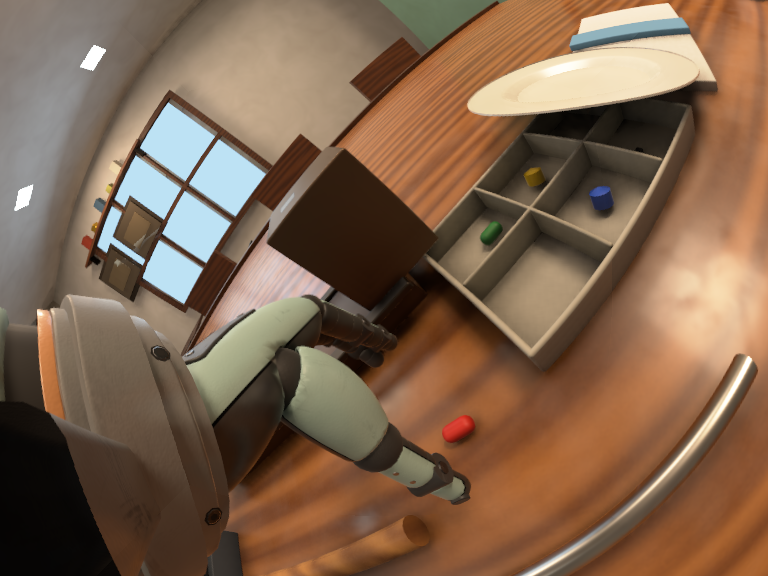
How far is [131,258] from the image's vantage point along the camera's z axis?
303.6 centimetres

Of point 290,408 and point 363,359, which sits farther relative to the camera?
point 363,359

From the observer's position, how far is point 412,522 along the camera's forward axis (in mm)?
128

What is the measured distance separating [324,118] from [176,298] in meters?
3.31

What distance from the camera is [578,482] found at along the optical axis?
0.09 metres

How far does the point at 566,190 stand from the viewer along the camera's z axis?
171 mm

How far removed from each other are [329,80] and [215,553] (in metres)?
4.14

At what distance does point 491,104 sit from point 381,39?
4163 millimetres

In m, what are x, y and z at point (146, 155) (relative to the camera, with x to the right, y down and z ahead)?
(-3.055, -1.704, 2.575)

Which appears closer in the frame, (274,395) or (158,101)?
(274,395)

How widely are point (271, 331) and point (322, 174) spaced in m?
0.12

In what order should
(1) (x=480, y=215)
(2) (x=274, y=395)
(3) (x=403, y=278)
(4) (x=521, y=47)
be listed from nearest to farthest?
(2) (x=274, y=395) < (3) (x=403, y=278) < (1) (x=480, y=215) < (4) (x=521, y=47)

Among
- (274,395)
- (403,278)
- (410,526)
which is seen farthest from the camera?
(403,278)

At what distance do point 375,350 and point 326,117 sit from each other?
12.787 feet

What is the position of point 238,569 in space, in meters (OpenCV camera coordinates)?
(-0.172, 0.332, 0.195)

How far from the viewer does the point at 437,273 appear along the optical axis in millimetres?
247

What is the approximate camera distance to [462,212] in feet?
0.76

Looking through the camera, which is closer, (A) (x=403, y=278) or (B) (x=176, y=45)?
(A) (x=403, y=278)

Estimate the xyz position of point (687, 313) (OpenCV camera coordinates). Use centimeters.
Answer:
(15.3, 1.3, 8.8)

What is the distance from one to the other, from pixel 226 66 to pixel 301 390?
4.17 meters

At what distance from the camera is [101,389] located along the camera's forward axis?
24 millimetres

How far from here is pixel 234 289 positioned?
102.3cm

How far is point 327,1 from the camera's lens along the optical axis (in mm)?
2415
